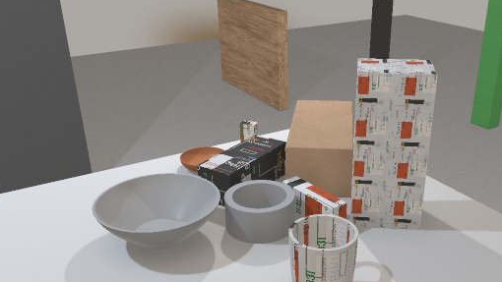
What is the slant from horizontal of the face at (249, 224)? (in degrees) 90
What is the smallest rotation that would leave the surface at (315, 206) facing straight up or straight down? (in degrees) 89
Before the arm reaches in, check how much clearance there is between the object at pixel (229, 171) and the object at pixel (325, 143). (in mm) 6
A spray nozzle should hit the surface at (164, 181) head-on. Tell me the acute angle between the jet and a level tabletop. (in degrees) 30
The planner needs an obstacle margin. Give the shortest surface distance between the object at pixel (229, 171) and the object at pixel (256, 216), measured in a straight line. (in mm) 15
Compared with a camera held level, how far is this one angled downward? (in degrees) 22
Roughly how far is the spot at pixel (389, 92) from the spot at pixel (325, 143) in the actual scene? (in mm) 175
